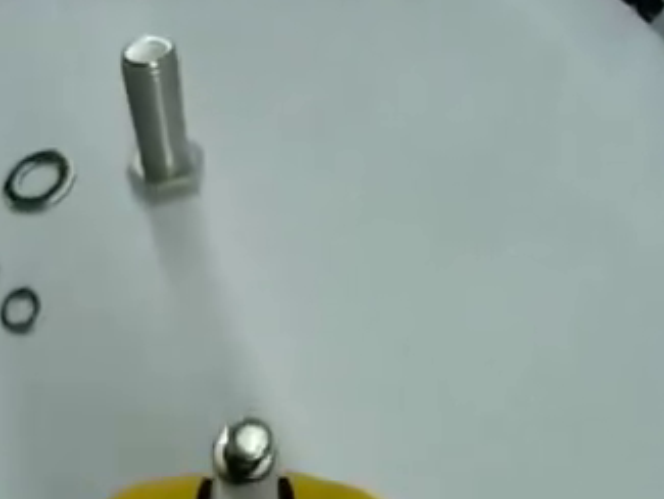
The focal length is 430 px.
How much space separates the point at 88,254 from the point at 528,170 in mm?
228

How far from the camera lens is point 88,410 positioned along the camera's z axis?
121mm

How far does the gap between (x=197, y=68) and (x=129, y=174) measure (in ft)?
0.276

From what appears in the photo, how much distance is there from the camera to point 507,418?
6.02 inches

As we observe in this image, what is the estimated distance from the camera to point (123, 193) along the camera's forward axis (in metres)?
0.168

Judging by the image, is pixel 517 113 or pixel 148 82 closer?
pixel 148 82

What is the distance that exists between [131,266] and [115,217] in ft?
0.084

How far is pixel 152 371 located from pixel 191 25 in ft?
0.721

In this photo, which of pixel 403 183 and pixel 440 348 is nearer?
pixel 440 348

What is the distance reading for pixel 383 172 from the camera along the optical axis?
202mm

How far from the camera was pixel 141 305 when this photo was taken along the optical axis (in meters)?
0.145

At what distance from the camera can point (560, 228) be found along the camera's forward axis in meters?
0.213

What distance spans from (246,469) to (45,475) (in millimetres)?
69

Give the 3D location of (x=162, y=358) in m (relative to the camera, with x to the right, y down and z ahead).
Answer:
(-0.057, 0.038, 0.137)

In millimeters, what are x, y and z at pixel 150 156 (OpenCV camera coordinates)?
(-68, -37, 153)

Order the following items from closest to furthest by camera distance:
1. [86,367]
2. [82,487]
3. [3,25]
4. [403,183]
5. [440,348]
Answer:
1. [82,487]
2. [86,367]
3. [440,348]
4. [403,183]
5. [3,25]

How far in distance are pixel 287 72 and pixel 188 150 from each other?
3.73 inches

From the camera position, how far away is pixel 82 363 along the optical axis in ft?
0.422

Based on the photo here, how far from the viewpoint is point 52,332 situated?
131 mm

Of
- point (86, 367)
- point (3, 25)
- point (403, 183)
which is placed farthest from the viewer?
point (3, 25)

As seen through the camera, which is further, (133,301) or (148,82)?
(133,301)

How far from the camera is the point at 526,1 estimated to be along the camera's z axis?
406 millimetres

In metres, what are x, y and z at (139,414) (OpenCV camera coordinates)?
(-0.062, 0.055, 0.125)
